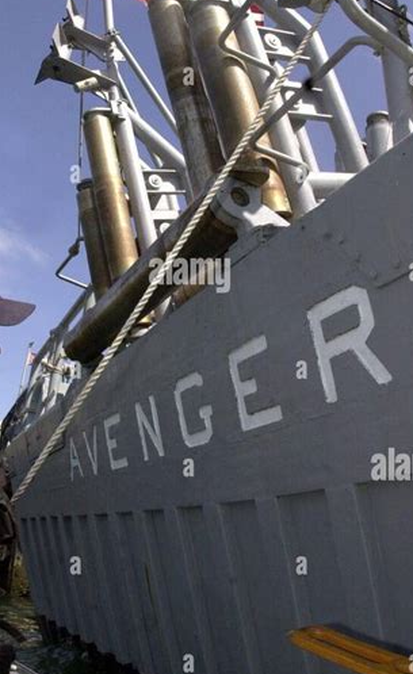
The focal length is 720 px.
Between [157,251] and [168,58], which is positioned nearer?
[157,251]

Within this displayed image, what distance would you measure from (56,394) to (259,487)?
22.9 ft

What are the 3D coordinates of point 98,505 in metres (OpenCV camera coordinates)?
(-0.93, 1.44, 6.16)

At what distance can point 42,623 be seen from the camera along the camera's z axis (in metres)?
9.75

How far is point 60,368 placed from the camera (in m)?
11.1

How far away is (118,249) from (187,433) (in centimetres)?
439

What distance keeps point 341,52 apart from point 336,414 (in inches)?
72.5

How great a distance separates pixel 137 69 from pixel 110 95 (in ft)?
3.21

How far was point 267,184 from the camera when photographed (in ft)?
15.0

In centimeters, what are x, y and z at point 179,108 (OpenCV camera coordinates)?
(-26, -218, 674)

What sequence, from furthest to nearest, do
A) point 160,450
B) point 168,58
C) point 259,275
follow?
point 168,58, point 160,450, point 259,275

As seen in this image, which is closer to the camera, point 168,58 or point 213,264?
point 213,264

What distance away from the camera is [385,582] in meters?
2.98

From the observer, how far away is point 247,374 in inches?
146

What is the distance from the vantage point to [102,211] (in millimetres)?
8612

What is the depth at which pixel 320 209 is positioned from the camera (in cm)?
318

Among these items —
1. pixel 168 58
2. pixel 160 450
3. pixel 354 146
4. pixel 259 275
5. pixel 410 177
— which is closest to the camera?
pixel 410 177

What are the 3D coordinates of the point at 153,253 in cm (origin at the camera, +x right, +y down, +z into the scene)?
(-39, -61, 523)

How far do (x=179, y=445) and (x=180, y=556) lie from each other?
0.76 meters

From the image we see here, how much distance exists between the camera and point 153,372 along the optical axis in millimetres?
4761

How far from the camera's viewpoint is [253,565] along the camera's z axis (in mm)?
3878

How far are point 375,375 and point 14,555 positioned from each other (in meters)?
1.79

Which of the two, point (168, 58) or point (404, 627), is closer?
point (404, 627)
